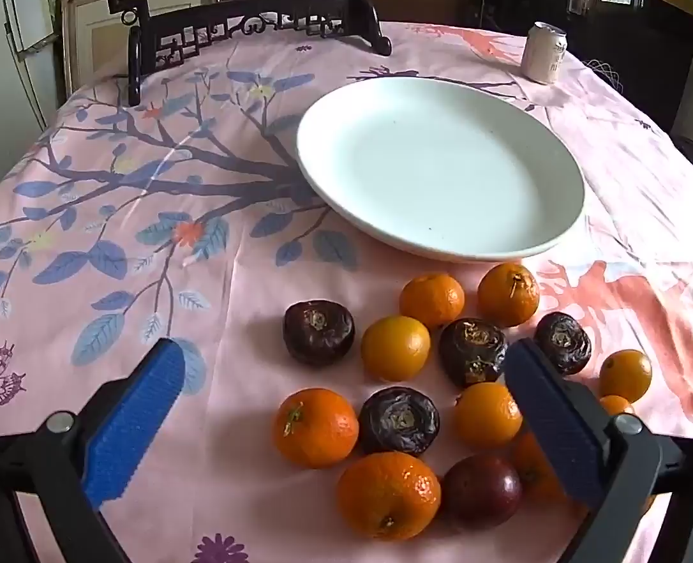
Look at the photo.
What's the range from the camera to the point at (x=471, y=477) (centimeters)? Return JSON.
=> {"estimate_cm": 15.5}
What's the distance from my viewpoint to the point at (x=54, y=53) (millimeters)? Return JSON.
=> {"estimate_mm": 977}
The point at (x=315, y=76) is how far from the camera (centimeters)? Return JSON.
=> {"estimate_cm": 44.0}
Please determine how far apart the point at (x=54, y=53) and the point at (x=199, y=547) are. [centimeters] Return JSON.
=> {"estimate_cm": 163.1}
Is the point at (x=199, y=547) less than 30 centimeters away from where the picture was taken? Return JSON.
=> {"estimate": true}
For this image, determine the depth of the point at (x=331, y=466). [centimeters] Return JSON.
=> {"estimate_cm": 18.4}
